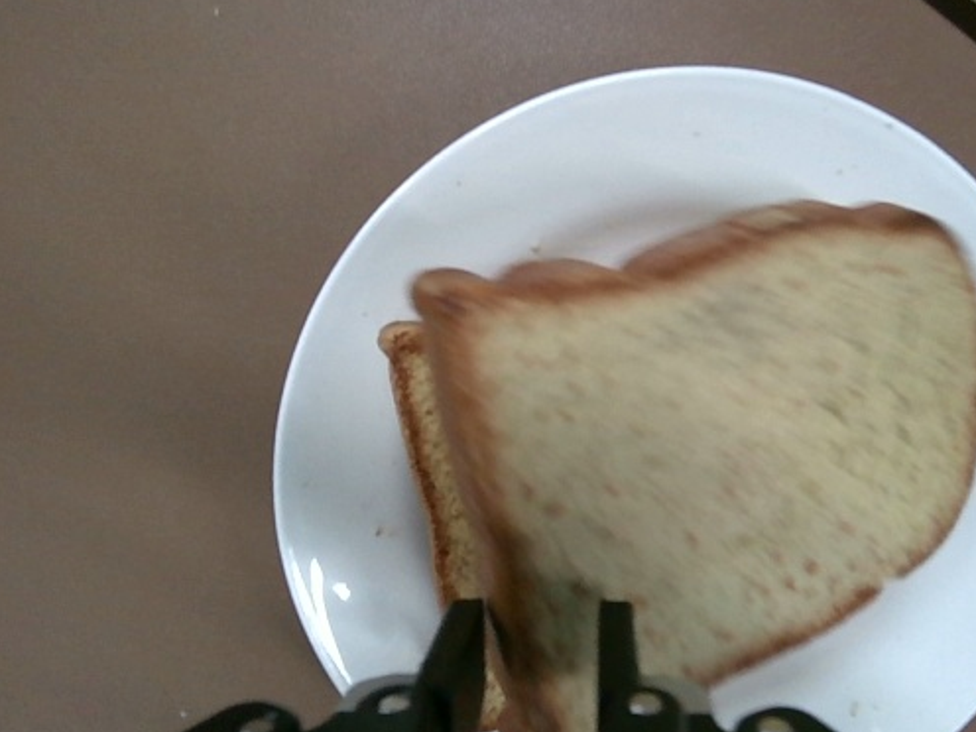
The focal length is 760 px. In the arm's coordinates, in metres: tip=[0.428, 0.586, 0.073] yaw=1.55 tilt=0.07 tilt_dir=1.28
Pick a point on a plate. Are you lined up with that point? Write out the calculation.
Plate: at (748, 132)
Spot straight below the gripper: (545, 648)
Error right in the picture ~ 0.058 m
Error up in the picture ~ 0.116 m
Picture right, in the arm's axes = (cos(yaw), sin(yaw)) = (cos(1.55), sin(1.55)) = (0.021, 1.000)
Picture up, in the arm's axes = (-sin(yaw), cos(yaw)) = (-1.000, 0.021)
Move = error right * picture right + error up * picture up = 0.058 * (0.021, 1.000) + 0.116 * (-1.000, 0.021) = (-0.115, 0.060) m
New position = tip + move = (0.428, 0.586) + (-0.115, 0.060) = (0.313, 0.646) m
Distance to move = sqrt((-0.115)**2 + 0.060**2) = 0.130 m
Lined up (within 0.02 m)? 0.130 >= 0.02, so no
